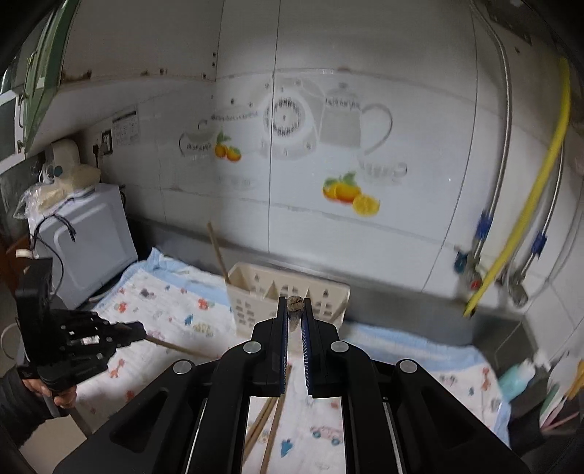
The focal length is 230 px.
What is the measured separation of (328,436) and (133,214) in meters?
0.806

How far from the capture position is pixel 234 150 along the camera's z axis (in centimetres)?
38.9

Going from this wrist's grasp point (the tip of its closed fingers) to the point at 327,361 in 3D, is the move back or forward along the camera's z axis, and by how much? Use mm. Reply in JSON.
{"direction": "back", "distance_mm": 55}

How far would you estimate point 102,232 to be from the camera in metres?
0.439

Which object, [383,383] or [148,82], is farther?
[148,82]

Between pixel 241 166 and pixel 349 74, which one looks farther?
pixel 241 166

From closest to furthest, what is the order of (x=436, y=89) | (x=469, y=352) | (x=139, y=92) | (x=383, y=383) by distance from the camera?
1. (x=383, y=383)
2. (x=436, y=89)
3. (x=469, y=352)
4. (x=139, y=92)

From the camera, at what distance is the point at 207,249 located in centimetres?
50.7

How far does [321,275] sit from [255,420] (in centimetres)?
29.2

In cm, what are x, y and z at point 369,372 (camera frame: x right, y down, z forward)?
(2.5, 4.1, 6.2)

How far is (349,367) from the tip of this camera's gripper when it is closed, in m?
0.066

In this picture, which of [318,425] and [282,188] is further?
[282,188]

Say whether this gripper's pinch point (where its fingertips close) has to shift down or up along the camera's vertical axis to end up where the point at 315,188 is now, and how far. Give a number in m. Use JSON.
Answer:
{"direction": "up", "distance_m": 0.138}

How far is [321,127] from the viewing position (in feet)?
1.043

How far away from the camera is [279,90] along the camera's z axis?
0.306 meters

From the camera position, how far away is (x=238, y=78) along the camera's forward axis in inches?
12.27

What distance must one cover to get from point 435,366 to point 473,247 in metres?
0.253

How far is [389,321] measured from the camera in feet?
1.386

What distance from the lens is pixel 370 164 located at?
0.320m

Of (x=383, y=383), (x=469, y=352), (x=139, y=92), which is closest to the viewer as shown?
(x=383, y=383)

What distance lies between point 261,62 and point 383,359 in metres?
0.593

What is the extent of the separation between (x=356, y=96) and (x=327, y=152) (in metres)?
0.107

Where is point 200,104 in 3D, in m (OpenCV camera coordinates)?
(-0.183, -0.290, 0.359)

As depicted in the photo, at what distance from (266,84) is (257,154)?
133 millimetres

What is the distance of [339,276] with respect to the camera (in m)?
0.427

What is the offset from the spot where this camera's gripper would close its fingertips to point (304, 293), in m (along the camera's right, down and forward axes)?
(0.022, 0.041, 0.249)

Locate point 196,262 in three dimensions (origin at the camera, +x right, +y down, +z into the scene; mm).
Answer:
(-246, 37, 547)
